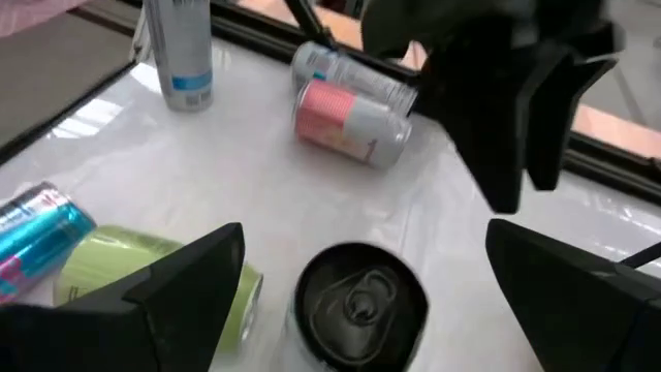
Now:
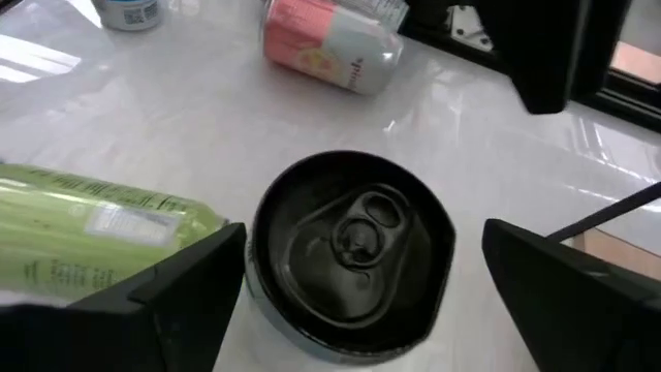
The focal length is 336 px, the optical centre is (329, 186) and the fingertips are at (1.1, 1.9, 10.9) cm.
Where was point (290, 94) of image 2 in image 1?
[315, 164]
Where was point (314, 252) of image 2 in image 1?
[332, 311]
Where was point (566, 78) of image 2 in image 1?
[515, 181]
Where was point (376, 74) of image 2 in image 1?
[388, 153]
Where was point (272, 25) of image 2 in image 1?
[302, 110]
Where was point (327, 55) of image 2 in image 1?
[348, 135]
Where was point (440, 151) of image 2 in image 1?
[445, 217]
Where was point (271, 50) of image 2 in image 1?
[301, 128]
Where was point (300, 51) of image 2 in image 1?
[324, 131]
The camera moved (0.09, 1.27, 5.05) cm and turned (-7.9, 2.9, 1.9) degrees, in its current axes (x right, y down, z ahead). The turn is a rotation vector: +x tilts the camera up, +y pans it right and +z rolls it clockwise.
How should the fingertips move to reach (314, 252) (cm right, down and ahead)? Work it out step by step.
In image 1: (332, 311)
Lens distortion: small
With the camera's turn undone = (332, 311) rotated by (7.9, -2.9, -1.9) degrees = (318, 261)
Disparity in y = 261 - 252 = 9 px, too small to triangulate
Estimated depth: about 12.7 cm
Right of the camera = (x - centre x) * depth / focal length = (314 - 329) * 12.7 / 336 = -0.6 cm
Down from the camera = (y - centre y) * depth / focal length = (252 - 186) * 12.7 / 336 = 2.5 cm
From the fingertips = (right, down, depth) - fingertips = (-0.6, 2.5, 12.7) - (1.1, 1.9, 10.9) = (-1.7, 0.6, 1.8) cm
Would closing now pinch that exact spot? maybe
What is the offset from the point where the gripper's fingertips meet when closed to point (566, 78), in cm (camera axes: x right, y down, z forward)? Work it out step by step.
In image 1: (515, 181)
Lens distortion: small
With the camera's turn undone = (515, 181) rotated by (7.9, -2.9, -1.9) degrees = (495, 129)
Disparity in x = 495 - 566 = -71 px
Pixels from centre = 495 - 329 = 166 px
Depth = (focal length * move right - pixels from centre * move ahead) / disparity = (336 * 0.09 - 166 * 5.05) / (-71) = (30.24 - 838.3) / (-71) = -808.06 / (-71) = 11.4 cm
Right of the camera: about 8.2 cm
Down from the camera: about -3.7 cm
From the fingertips = (right, down, depth) - fingertips = (8.2, -3.7, 11.4) - (1.1, 1.9, 10.9) = (7.1, -5.6, 0.5) cm
Would closing now pinch that exact spot? no
